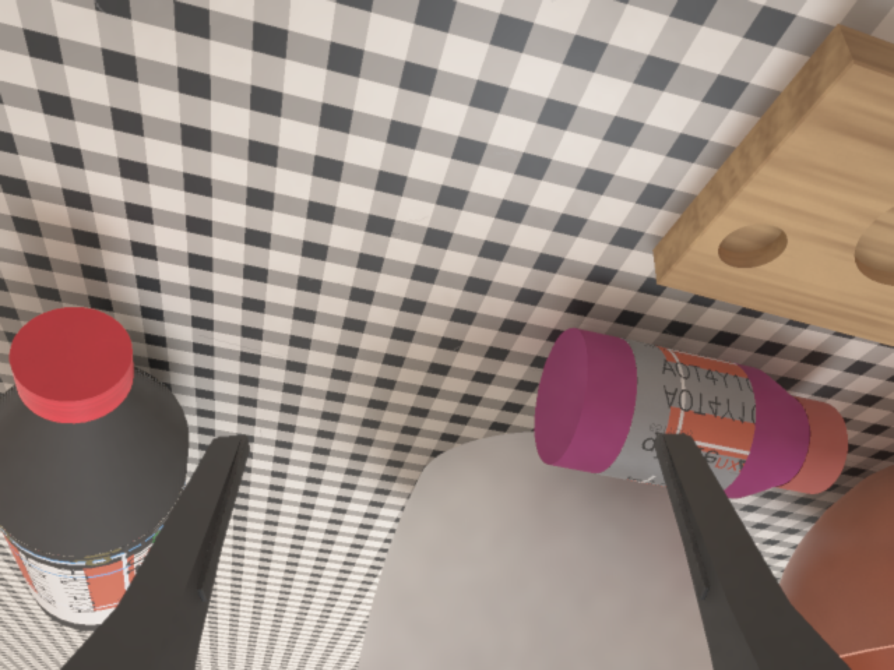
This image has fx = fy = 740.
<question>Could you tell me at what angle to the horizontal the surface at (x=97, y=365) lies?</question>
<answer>90°</answer>
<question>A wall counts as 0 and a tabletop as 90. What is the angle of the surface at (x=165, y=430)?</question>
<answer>6°</answer>
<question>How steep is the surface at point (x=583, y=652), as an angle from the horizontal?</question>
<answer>86°</answer>
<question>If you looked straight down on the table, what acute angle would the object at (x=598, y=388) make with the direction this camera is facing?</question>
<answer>78°</answer>
